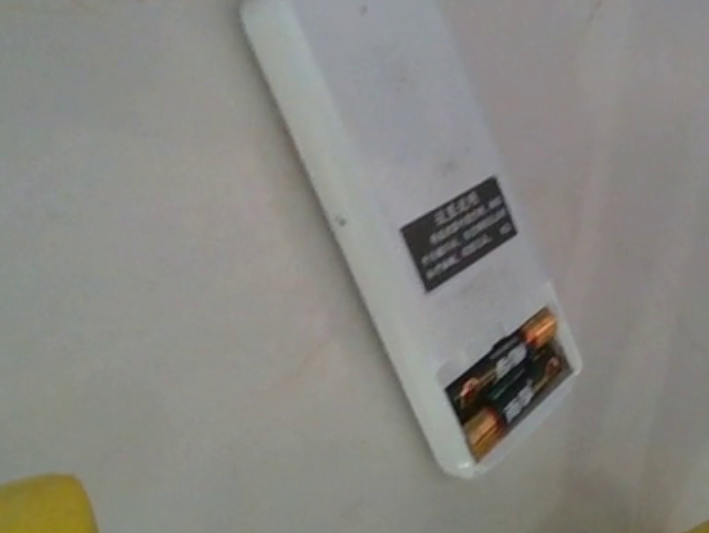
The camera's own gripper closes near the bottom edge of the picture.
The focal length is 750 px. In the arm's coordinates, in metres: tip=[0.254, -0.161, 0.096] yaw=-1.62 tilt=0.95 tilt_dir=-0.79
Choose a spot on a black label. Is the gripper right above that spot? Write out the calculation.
Black label: pixel (471, 224)
Going straight down, the gripper lands at: (188, 462)
Offset right in the image ≈ 0.061 m
Offset up in the image ≈ 0.055 m
Image right, in the arm's axes = (cos(yaw), sin(yaw)) = (cos(-1.62), sin(-1.62)) = (-0.049, -0.999)
Image up, in the arm's axes = (-sin(yaw), cos(yaw)) = (0.999, -0.049)
Move = offset right * image right + offset up * image up = 0.061 * (-0.049, -0.999) + 0.055 * (0.999, -0.049) = (0.052, -0.064) m
Target = tip + move = (0.254, -0.161) + (0.052, -0.064) = (0.306, -0.225) m
Length of the move = sqrt(0.052^2 + (-0.064)^2) = 0.082 m
Lined up (within 0.02 m)? 0.082 >= 0.02, so no
